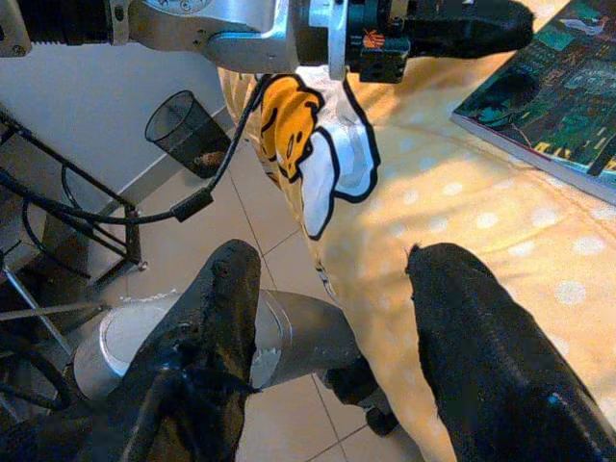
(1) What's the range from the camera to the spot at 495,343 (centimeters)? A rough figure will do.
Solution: 6
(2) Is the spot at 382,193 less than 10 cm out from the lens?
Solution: No.
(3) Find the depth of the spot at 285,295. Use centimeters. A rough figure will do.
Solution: 42
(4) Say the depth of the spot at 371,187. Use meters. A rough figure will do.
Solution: 0.27
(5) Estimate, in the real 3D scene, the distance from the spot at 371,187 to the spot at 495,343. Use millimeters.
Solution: 211
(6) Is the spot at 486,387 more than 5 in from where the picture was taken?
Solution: No.
